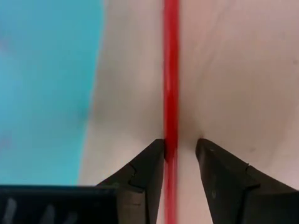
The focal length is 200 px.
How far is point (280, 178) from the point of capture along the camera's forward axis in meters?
0.102

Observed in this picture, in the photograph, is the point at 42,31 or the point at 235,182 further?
the point at 42,31

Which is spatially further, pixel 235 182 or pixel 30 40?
pixel 30 40

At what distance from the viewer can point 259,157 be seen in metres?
0.102

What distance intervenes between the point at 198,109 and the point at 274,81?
0.126 feet

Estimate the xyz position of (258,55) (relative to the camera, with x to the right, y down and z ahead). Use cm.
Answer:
(5.1, -2.7, 9.1)

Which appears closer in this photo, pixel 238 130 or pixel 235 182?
pixel 235 182

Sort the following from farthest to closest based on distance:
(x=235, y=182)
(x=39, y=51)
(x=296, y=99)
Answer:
(x=39, y=51)
(x=296, y=99)
(x=235, y=182)

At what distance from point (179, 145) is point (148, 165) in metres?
0.040

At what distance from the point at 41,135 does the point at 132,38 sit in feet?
0.261

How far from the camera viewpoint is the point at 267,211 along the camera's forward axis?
46 millimetres

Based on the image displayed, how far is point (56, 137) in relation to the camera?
12.3 centimetres

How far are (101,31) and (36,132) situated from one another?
0.236 ft

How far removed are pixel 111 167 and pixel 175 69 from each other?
68 mm

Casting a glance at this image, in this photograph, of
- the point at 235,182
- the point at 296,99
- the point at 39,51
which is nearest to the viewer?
the point at 235,182

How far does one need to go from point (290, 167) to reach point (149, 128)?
0.077 metres

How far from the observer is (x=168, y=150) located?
10.8 cm

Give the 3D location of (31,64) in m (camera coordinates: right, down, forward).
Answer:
(-0.064, -0.026, 0.115)

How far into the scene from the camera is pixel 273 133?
98 mm

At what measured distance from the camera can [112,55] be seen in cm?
10.5

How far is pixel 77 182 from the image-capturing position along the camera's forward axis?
128mm

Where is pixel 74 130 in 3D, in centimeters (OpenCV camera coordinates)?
(-4.3, 1.1, 12.0)

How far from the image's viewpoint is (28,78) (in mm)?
117
